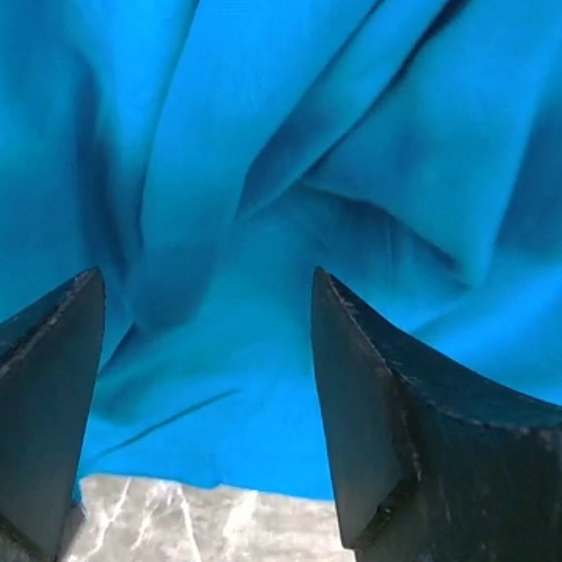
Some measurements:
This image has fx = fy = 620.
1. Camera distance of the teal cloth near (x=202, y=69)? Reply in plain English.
Close to 13.1cm.
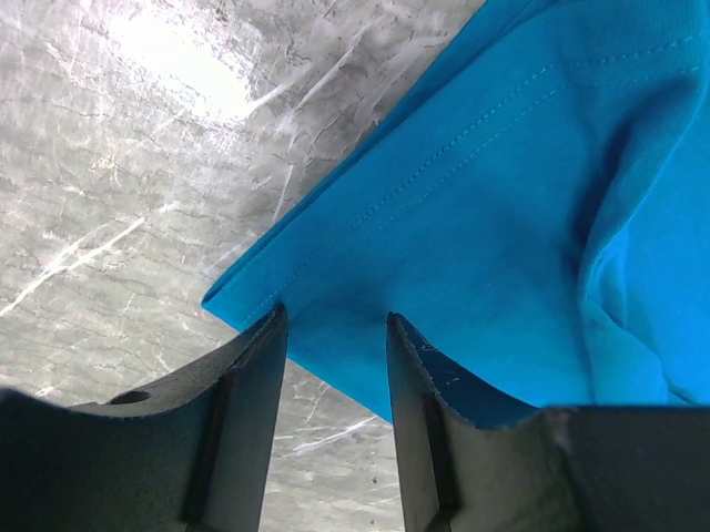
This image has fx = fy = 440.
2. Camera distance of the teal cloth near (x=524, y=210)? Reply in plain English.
Close to 13.8cm.
